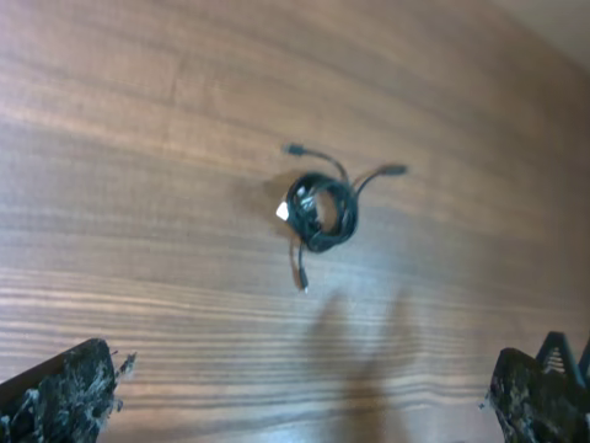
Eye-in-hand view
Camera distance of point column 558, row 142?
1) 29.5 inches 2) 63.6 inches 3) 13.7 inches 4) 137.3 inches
1)
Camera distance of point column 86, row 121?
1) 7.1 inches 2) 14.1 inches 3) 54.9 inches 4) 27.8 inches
2)
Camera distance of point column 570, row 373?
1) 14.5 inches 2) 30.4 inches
1)
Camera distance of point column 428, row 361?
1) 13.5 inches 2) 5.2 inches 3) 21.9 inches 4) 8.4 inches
3)
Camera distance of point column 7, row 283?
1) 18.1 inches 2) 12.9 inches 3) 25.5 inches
2)
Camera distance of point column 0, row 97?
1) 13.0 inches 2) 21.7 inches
1)
